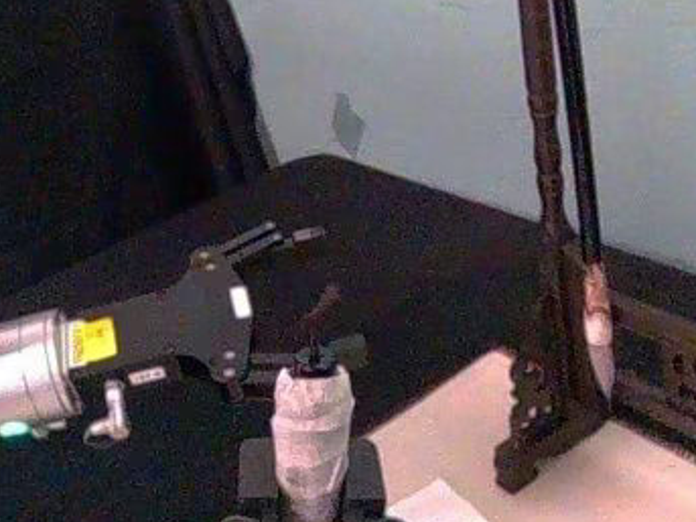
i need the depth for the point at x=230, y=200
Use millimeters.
It's about 900 mm away.
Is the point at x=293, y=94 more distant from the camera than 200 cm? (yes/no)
no
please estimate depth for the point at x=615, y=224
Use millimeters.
About 624 mm from the camera.
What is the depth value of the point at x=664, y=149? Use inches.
Around 22 in.
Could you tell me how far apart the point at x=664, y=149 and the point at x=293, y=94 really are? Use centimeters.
Close to 50 cm.
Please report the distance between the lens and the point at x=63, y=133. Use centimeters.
93 cm, roughly.
